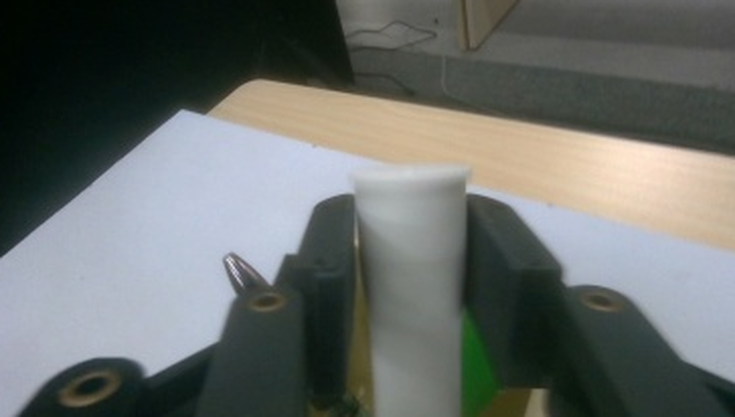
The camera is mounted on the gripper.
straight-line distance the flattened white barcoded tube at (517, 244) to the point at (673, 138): Can't see any flattened white barcoded tube
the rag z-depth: Not in view
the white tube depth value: 8.6 centimeters
